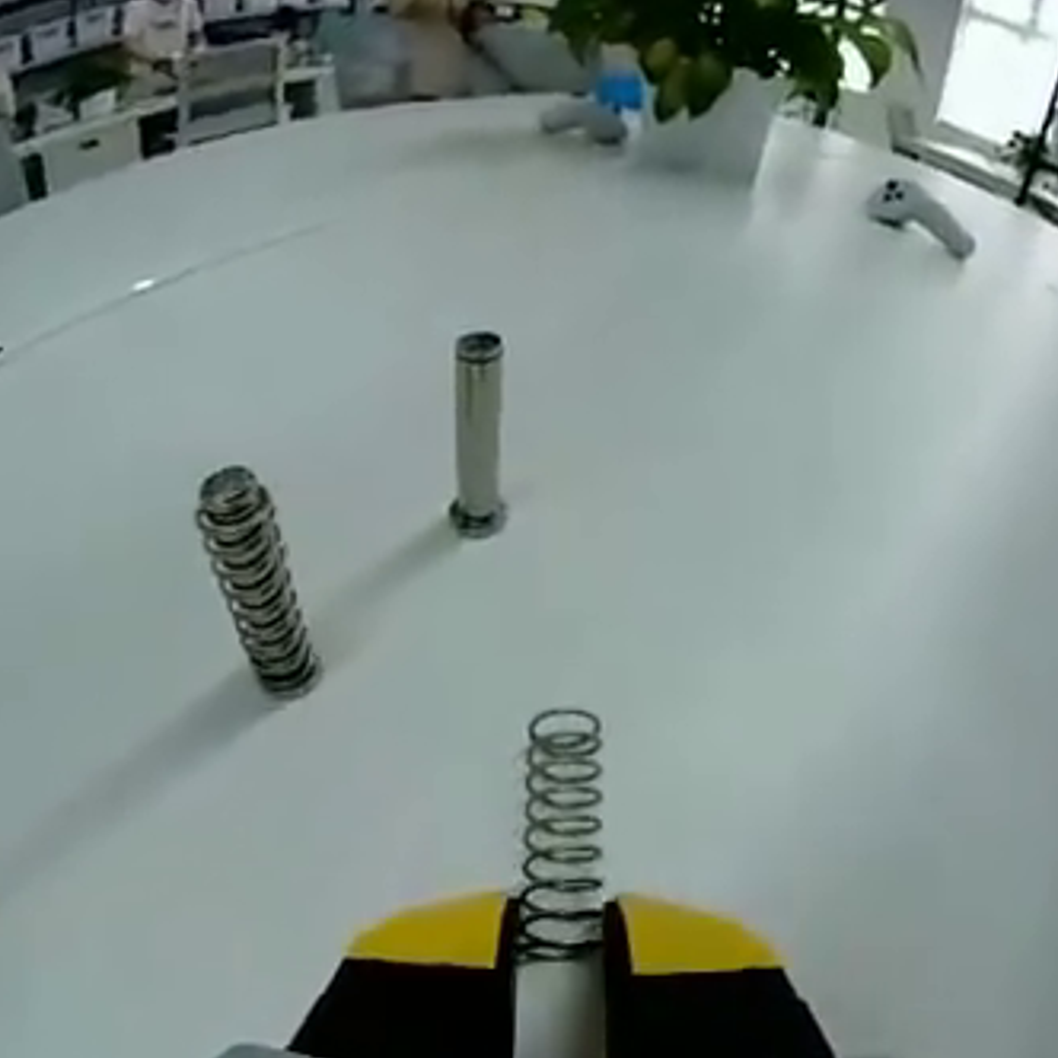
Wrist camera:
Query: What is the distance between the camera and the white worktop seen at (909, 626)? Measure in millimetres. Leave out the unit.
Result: 185
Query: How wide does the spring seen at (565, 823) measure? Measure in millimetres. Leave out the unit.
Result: 17
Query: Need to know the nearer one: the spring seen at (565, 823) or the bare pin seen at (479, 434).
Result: spring
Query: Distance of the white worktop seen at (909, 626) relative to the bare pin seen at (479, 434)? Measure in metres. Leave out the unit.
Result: 0.14
